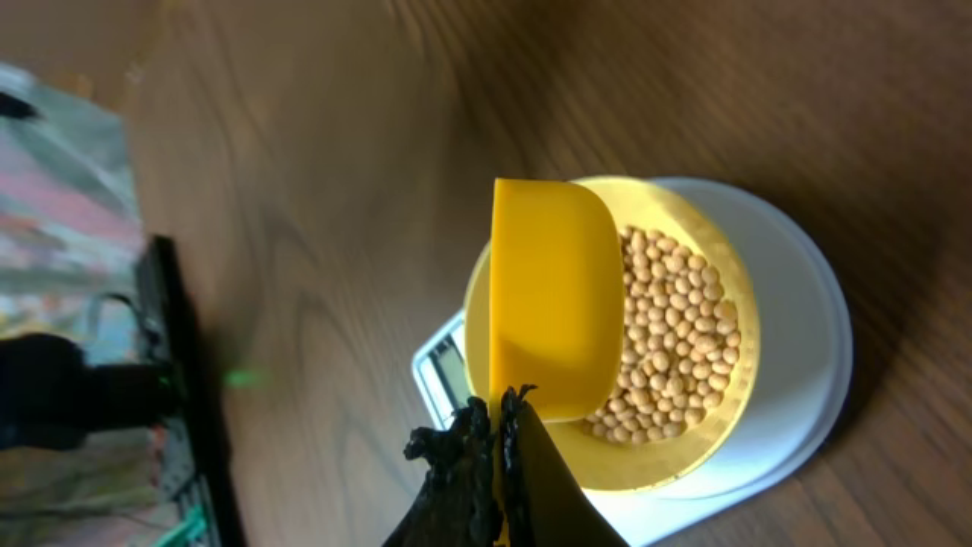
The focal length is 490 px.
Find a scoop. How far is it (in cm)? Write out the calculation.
Location: (555, 266)
Endpoints: (553, 420), (559, 183)
Apparent size = √((559 - 553)² + (420 - 183)²) = 237 px
True size ≈ 5.8 cm
Distance from the camera = focal length × true size / apparent size = 490 × 5.8 / 237 = 12.0 cm
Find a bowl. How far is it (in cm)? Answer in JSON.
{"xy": [612, 468], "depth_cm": 19.2}
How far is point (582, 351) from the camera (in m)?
0.112
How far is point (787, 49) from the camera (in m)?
0.237
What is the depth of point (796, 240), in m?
0.195
